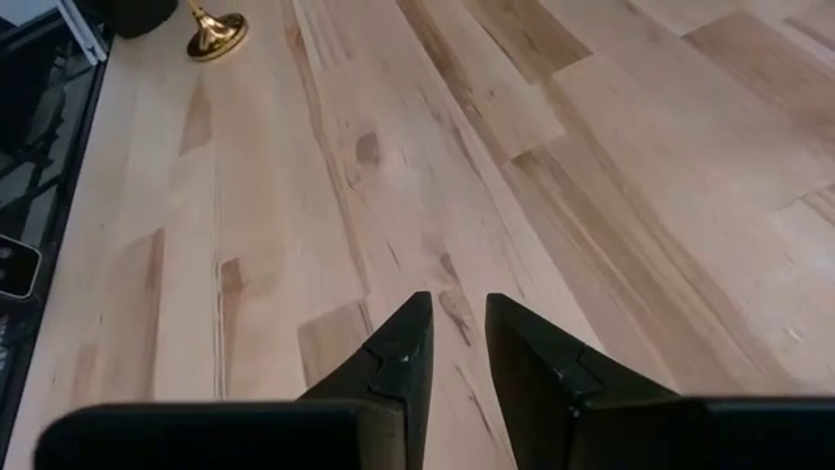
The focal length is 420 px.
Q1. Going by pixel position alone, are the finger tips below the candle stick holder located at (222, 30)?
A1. yes

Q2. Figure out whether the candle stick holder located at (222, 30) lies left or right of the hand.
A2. left

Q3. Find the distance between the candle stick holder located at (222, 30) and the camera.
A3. about 41.7 cm

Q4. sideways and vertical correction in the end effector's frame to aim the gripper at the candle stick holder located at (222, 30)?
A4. left 21.4 cm and up 10.4 cm

